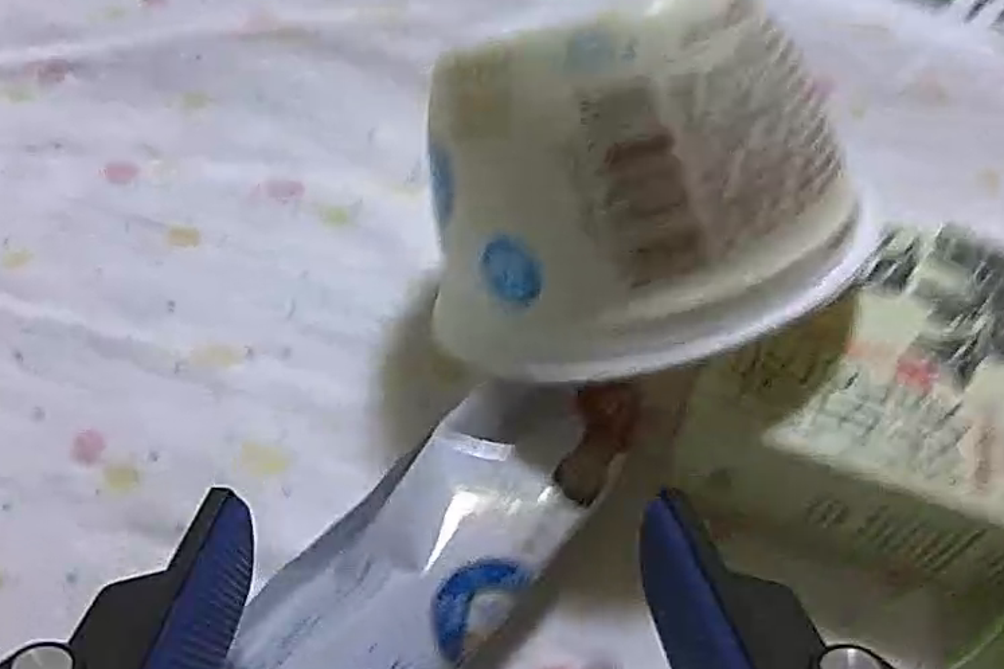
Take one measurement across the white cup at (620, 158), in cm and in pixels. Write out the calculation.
Actual span ~ 5.6 cm
Edge pixels: (581, 22), (681, 363)
Apparent span = sqrt((681 - 581)**2 + (363 - 22)**2) = 355 px
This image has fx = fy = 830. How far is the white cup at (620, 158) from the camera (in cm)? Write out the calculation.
Depth = focal length * actual span / apparent span = 830 * 5.6 / 355 = 13.1 cm
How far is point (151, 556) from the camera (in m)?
0.148
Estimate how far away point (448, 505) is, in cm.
12.5
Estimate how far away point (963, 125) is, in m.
0.212
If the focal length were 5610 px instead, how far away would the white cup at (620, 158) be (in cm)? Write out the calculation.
Depth = focal length * actual span / apparent span = 5610 * 5.6 / 355 = 88.5 cm
